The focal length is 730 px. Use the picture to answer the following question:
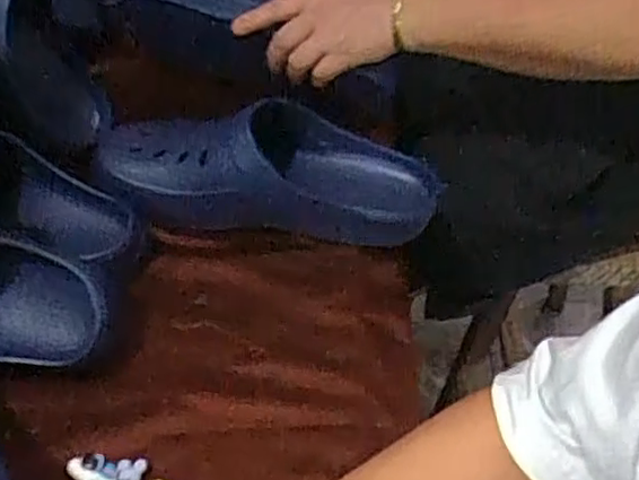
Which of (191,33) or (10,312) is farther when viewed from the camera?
(191,33)

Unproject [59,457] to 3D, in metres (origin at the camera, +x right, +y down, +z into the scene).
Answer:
(-0.176, 0.148, 0.483)

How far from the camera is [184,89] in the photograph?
821mm

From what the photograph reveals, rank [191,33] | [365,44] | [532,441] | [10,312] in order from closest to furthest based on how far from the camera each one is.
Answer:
[532,441] → [10,312] → [365,44] → [191,33]

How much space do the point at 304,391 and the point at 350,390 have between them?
1.32 inches

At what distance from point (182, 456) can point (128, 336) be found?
0.357 ft

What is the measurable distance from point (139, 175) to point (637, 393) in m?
0.439

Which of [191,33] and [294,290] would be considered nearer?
[294,290]

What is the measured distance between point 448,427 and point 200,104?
1.824 ft

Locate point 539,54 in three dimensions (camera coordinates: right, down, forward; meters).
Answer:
(0.174, -0.147, 0.602)

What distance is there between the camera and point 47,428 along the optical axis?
0.499 meters

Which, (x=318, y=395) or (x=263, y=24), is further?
(x=263, y=24)

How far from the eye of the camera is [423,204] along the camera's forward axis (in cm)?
62.4

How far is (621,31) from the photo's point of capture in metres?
0.556

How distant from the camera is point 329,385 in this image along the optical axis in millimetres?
532

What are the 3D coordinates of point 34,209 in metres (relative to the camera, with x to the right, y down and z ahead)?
(-0.237, -0.026, 0.601)

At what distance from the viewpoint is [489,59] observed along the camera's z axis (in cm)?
63.6

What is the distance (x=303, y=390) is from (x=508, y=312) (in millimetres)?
381

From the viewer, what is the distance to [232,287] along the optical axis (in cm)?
60.5

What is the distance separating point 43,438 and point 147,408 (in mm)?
73

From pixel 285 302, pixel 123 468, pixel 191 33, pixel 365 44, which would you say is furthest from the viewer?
pixel 191 33

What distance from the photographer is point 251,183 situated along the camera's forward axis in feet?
1.975

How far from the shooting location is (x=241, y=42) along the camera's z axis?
70.4 cm
